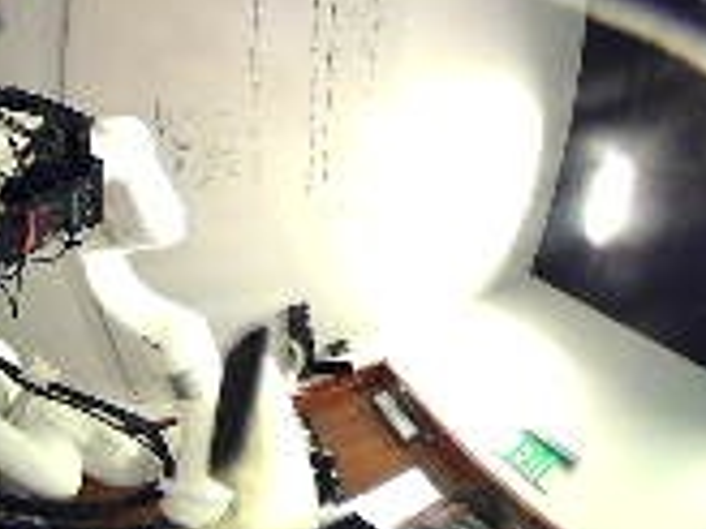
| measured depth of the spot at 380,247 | 1.67 metres |
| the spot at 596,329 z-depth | 2.03 metres |
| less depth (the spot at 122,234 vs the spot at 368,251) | the spot at 122,234 |
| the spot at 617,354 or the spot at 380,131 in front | the spot at 380,131 |
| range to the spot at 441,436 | 1.53 metres |
